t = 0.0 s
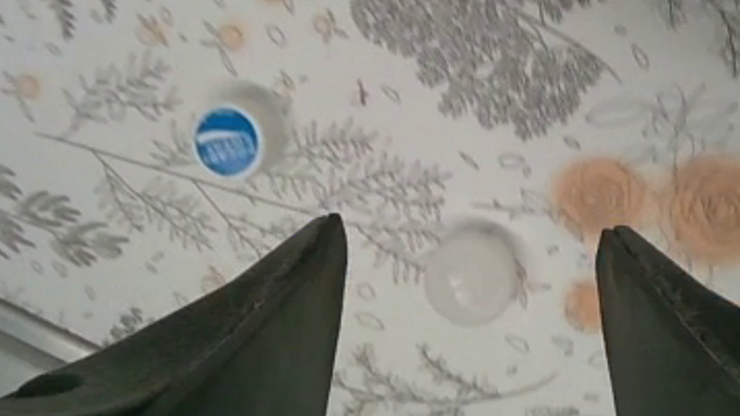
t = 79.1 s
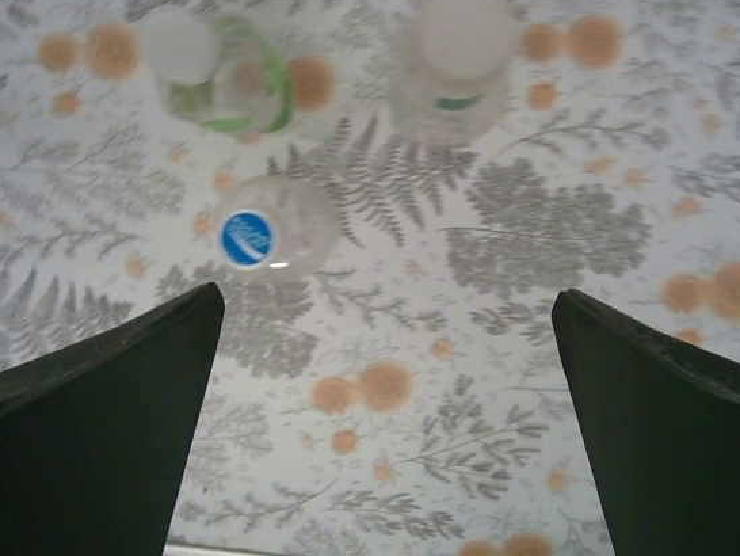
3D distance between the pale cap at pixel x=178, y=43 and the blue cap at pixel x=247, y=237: 9.4 cm
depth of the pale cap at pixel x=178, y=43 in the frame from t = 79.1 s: 24.0 cm
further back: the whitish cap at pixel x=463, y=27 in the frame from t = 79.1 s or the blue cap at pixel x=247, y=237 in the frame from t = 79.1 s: the blue cap
